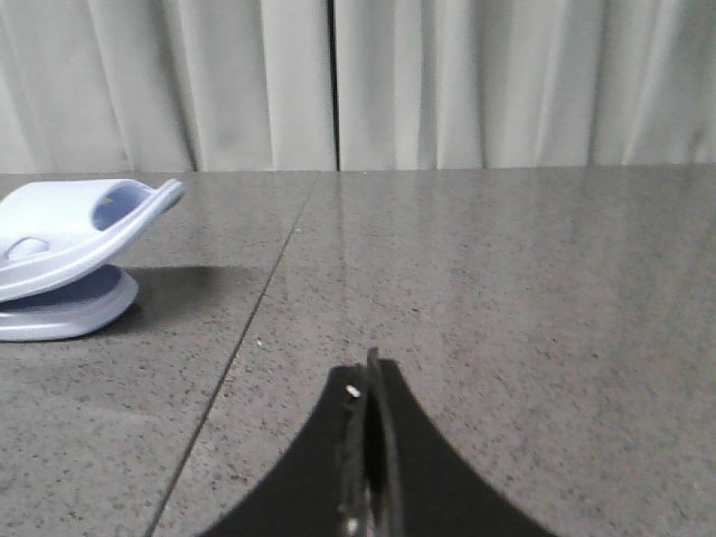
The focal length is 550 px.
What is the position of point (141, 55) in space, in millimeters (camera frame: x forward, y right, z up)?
(692, -265, 249)

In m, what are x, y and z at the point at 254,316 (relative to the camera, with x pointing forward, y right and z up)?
(0.417, -0.076, -0.046)

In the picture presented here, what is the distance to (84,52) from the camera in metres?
0.70

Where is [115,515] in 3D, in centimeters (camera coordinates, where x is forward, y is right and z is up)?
(26.5, -11.4, -12.4)

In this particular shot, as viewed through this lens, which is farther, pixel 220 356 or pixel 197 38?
pixel 197 38

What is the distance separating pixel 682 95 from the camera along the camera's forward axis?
67.3cm

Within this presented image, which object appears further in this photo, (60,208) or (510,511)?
(60,208)

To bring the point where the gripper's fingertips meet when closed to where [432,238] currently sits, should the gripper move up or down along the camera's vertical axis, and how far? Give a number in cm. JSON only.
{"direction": "up", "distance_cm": 4.8}

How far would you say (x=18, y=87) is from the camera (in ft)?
2.40

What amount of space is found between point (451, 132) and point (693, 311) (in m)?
0.39

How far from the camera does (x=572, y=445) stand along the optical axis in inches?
11.47

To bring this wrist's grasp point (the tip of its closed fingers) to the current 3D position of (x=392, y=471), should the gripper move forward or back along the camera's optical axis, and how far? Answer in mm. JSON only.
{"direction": "back", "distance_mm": 42}

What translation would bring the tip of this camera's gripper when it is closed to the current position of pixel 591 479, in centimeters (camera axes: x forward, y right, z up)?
(15.5, 11.3, -7.7)

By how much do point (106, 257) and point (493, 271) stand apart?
0.30 meters

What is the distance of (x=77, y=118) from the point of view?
74.2cm

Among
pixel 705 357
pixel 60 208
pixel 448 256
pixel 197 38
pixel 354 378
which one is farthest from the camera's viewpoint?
pixel 197 38

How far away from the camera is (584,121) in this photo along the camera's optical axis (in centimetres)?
69.1

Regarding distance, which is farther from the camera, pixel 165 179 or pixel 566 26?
pixel 165 179

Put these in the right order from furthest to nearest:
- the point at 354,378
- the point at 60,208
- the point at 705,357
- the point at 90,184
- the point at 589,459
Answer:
the point at 90,184 > the point at 60,208 > the point at 705,357 > the point at 589,459 > the point at 354,378

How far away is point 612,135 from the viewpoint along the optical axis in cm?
70.6

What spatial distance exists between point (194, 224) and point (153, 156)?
0.22 m

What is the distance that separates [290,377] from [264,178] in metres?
0.42

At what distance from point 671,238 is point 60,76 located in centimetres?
73.4

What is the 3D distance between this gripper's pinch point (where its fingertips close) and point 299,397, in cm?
22.7

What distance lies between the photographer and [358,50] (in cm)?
67.2

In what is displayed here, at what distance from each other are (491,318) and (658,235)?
223mm

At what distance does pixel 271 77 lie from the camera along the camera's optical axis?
0.70 meters
